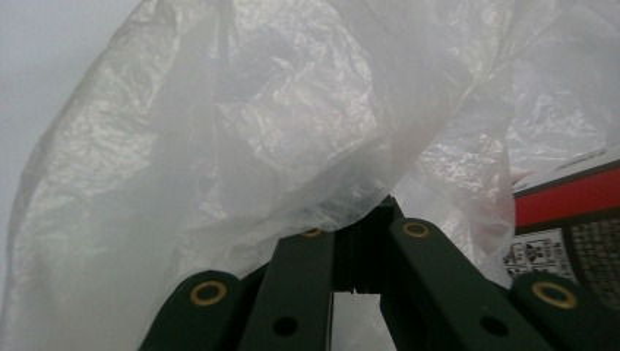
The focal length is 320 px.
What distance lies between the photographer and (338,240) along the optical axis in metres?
0.085

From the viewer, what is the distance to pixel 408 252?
0.067 metres

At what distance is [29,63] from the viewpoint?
12.8 centimetres

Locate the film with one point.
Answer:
(293,132)

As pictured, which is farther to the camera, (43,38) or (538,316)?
(43,38)

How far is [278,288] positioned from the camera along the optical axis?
0.059 meters

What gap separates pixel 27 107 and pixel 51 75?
1.6cm

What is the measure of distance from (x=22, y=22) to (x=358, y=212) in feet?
0.524

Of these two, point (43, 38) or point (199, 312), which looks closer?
point (199, 312)

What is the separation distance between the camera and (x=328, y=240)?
0.074 metres

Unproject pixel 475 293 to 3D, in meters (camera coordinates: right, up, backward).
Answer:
(0.029, -0.021, -0.055)

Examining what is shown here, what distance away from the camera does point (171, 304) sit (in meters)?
0.056

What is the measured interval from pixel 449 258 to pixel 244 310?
0.042m

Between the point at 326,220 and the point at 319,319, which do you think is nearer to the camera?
the point at 319,319

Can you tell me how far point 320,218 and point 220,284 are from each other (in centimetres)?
3.2

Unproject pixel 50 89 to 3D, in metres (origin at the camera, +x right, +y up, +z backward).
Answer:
(-0.107, 0.035, -0.130)

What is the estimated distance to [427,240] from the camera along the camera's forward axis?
71mm

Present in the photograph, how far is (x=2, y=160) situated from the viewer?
120 millimetres
